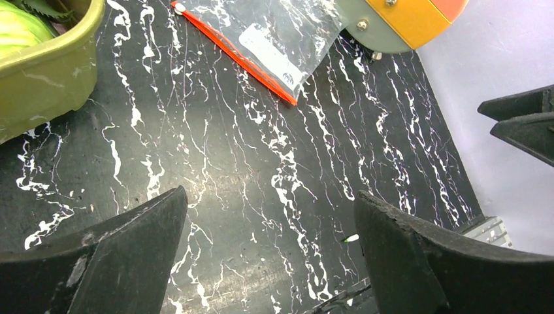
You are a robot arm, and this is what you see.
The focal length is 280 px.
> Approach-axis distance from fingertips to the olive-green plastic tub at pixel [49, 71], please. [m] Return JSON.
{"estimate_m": 0.135}
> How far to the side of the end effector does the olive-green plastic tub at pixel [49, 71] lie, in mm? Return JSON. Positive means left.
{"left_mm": 196}
